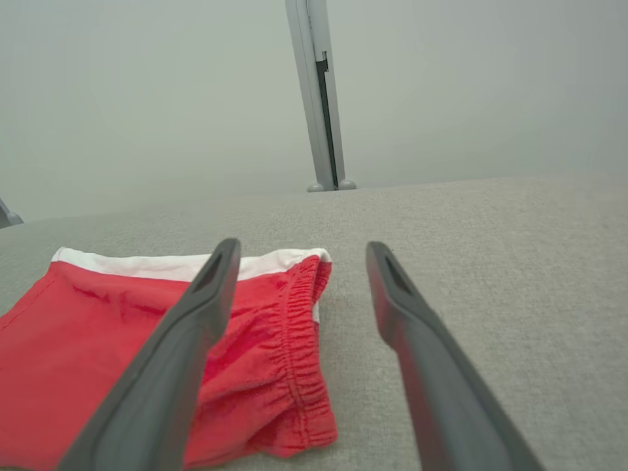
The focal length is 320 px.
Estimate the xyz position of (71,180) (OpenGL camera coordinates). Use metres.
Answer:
(-0.640, 0.144, -0.818)

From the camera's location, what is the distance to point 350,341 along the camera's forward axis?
0.207 m

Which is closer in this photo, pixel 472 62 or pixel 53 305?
pixel 53 305

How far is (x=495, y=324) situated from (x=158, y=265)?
259mm

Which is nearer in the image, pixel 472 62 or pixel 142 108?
pixel 472 62

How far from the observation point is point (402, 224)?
1.025 ft

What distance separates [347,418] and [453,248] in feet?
0.536

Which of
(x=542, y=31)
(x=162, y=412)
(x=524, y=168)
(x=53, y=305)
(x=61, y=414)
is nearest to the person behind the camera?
(x=162, y=412)

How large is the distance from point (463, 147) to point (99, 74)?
75.8 cm

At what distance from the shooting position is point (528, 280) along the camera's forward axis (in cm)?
22.7

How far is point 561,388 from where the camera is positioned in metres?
0.165

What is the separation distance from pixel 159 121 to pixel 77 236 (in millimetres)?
366

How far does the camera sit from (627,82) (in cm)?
51.1

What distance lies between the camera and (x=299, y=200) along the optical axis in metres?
0.395

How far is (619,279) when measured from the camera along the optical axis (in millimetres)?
217

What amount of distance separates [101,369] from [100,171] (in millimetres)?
735

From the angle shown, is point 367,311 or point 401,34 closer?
point 367,311

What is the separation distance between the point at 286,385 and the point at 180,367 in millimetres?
100

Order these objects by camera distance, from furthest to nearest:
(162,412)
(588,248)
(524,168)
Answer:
(524,168)
(588,248)
(162,412)

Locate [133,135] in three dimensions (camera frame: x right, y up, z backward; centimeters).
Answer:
(-41.0, 22.9, -71.2)

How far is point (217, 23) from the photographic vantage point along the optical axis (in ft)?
1.862

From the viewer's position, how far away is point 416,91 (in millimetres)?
583

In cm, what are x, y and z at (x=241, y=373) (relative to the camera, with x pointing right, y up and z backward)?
(-3.5, -6.7, -15.6)
